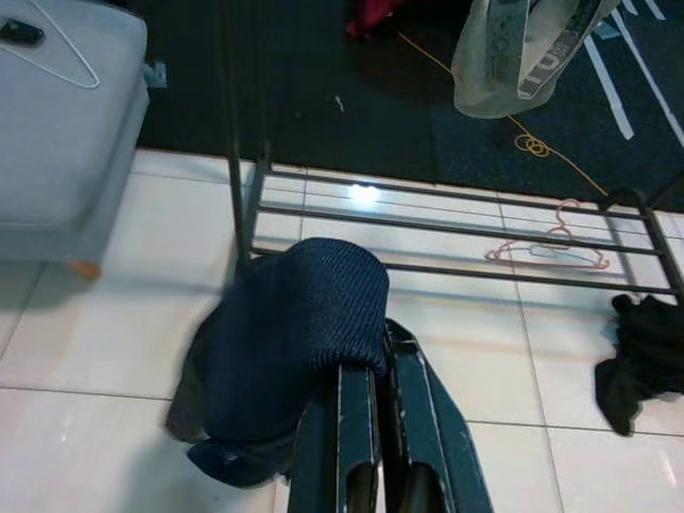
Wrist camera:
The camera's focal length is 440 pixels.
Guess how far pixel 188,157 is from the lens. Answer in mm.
about 1047 mm
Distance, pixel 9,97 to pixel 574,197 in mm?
about 1238 mm
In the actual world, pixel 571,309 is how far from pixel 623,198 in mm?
about 360 mm
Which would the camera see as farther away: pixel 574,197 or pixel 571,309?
pixel 574,197
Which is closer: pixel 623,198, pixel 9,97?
pixel 9,97
